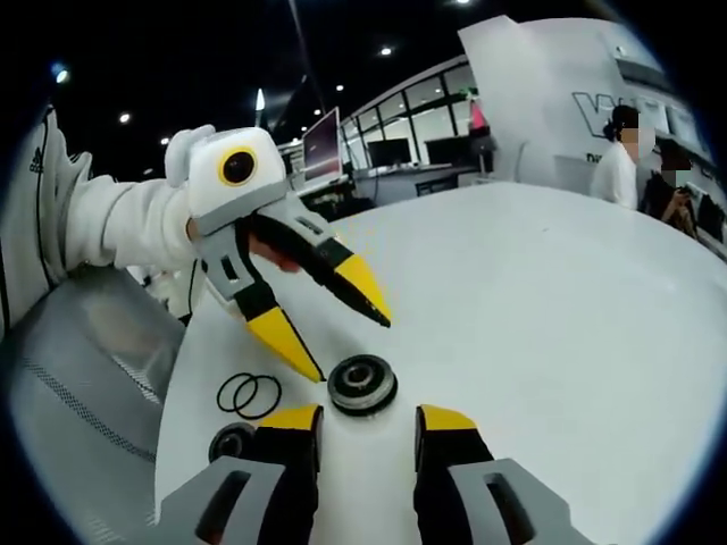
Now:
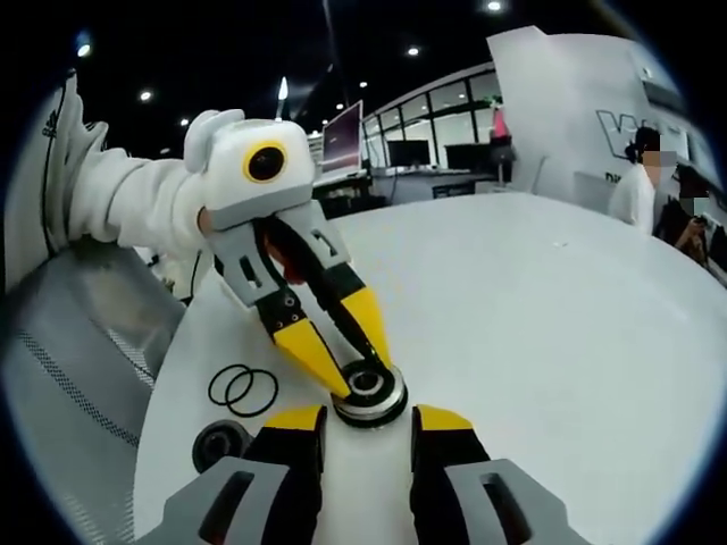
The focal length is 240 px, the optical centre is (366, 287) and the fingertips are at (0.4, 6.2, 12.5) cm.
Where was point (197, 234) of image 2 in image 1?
[187, 243]
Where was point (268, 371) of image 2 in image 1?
[271, 376]
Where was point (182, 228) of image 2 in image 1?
[173, 241]
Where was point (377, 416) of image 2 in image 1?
[370, 404]
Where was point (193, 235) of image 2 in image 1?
[184, 245]
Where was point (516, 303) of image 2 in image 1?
[501, 292]
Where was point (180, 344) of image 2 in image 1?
[184, 359]
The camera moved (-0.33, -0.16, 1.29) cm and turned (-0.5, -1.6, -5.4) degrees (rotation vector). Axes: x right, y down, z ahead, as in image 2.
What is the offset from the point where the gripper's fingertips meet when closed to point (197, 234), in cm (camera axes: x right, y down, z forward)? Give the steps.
Match in image 1: (187, 243)
Lens distortion: too large to triangulate
Depth by eye ≈ 16.0 cm
Right of the camera ≈ -14.1 cm
Down from the camera ≈ -4.5 cm
Offset = (right, down, depth) − fingertips = (-14.1, -4.5, 16.0) − (0.4, 6.2, 12.5) = (-14.5, -10.7, 3.5) cm
Is that point where the fingertips would close? no
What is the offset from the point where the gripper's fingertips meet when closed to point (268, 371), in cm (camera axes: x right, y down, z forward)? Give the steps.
Match in image 1: (271, 376)
Lens distortion: small
With the camera's turn undone = (271, 376) rotated by (0.5, 1.6, 5.4) degrees = (271, 364)
Disparity in y = 364 − 371 = -7 px, too small to triangulate
Depth by eye ≈ 16.5 cm
Right of the camera ≈ -7.5 cm
Down from the camera ≈ 6.4 cm
Offset = (right, down, depth) − fingertips = (-7.5, 6.4, 16.5) − (0.4, 6.2, 12.5) = (-7.9, 0.2, 4.0) cm
Is that point where the fingertips would close? no
